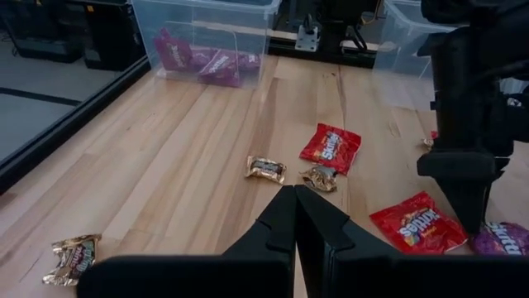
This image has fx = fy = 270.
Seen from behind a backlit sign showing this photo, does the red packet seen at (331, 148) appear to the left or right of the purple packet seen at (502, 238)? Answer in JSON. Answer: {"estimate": "right"}
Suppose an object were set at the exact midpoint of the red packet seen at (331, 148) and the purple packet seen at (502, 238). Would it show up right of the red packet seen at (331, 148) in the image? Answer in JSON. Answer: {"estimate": "yes"}
